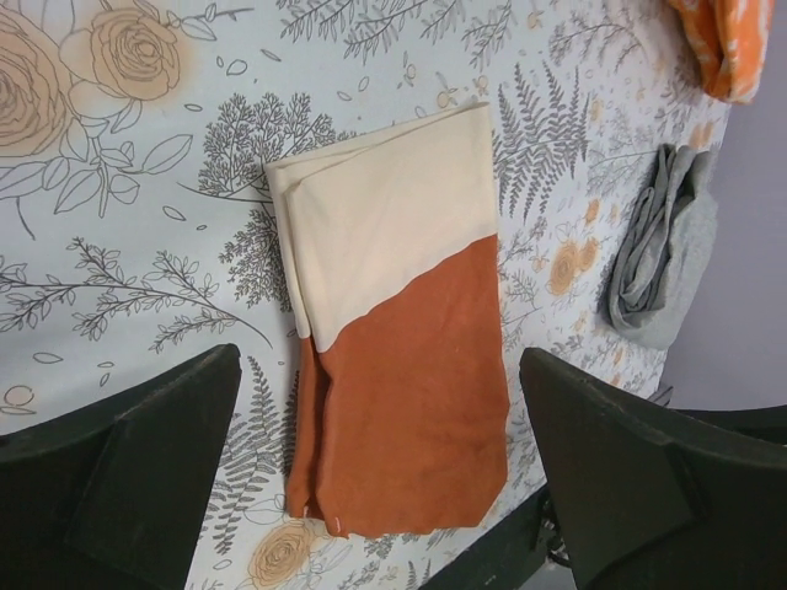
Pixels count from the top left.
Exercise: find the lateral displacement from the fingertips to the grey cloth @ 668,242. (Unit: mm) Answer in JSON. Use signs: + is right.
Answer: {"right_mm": 264}
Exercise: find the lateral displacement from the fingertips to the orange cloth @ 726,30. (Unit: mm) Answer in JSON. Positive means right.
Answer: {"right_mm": 258}
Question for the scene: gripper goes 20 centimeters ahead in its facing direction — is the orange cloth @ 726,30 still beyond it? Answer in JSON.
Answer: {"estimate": true}
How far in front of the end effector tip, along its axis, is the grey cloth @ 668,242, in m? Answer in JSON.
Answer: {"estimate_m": 0.244}
